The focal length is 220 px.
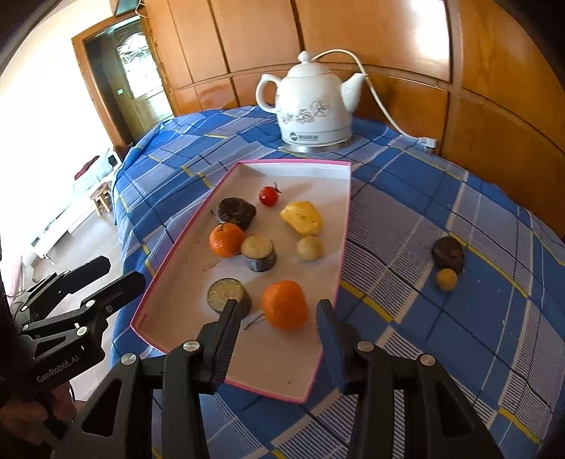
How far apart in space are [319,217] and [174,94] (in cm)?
147.0

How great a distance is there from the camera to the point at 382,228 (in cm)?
23.8

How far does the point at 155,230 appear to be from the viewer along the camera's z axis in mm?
314

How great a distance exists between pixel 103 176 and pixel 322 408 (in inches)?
91.43

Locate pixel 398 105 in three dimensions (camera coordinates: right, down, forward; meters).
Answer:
(0.261, -0.306, 0.342)

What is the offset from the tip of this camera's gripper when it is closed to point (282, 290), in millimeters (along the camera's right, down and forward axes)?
(2, -2, 38)

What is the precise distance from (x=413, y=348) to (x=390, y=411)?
0.480ft

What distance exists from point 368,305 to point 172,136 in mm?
843

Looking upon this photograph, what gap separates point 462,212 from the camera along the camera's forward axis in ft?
0.76

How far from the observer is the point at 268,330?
18.5 centimetres

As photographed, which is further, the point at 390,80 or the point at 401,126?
the point at 401,126

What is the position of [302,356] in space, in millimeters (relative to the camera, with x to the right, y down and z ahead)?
(20, 92, 166)

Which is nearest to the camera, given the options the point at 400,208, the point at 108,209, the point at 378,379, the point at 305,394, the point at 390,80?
the point at 378,379

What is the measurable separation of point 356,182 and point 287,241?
0.15m

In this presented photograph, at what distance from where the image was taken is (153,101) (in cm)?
287.9

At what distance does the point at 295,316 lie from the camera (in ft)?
0.53

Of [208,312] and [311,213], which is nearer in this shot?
[208,312]

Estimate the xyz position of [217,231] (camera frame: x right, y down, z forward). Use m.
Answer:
(-0.066, -0.016, 0.228)

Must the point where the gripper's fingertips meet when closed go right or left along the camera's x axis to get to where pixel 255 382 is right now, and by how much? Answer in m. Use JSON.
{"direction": "left", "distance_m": 0.020}

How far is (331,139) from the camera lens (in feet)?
1.17

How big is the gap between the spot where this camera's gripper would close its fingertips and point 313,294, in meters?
0.08

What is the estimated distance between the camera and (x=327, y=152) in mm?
367

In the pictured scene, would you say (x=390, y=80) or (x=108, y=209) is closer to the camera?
(x=390, y=80)

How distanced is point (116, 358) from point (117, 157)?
213.7 centimetres

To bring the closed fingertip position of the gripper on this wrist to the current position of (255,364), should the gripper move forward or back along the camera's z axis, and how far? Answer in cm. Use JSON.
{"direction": "forward", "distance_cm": 3.8}

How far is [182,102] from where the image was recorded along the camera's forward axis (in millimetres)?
1051

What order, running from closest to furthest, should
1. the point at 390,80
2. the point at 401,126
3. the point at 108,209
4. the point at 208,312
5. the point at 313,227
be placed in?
1. the point at 208,312
2. the point at 313,227
3. the point at 390,80
4. the point at 401,126
5. the point at 108,209
